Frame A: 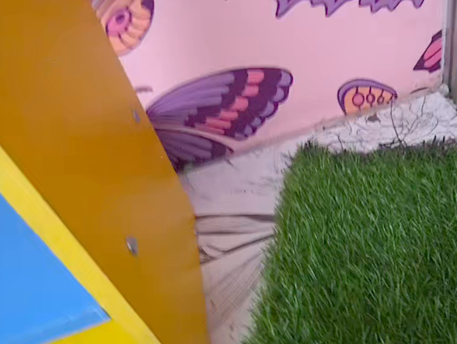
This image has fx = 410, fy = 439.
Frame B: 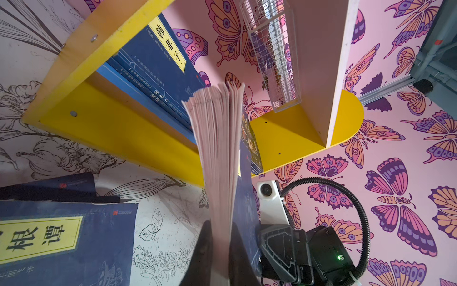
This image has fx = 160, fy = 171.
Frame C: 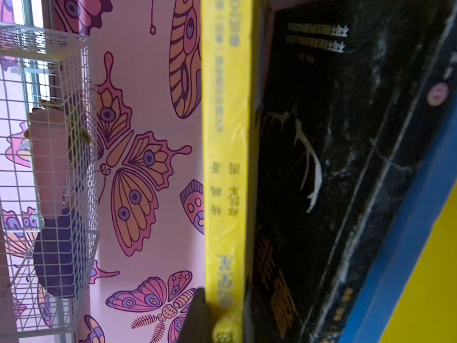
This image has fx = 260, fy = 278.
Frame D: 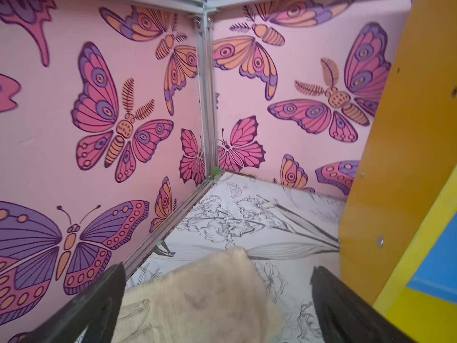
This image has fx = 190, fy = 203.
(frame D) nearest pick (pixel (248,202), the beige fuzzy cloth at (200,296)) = the beige fuzzy cloth at (200,296)
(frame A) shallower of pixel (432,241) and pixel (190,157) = pixel (432,241)
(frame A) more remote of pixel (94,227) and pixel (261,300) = pixel (261,300)
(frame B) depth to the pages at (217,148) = 0.089 m
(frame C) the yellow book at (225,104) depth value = 0.065 m
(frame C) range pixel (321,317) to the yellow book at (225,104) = 0.098 m
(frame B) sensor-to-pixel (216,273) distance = 0.074 m
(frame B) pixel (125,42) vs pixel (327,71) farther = pixel (327,71)
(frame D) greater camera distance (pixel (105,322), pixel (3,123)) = pixel (3,123)
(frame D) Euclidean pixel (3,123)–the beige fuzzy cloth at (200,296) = 0.313 m
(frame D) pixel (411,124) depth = 0.185 m
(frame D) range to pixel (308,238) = 0.380 m
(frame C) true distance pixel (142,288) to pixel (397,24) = 0.555 m
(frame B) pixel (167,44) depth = 0.268 m
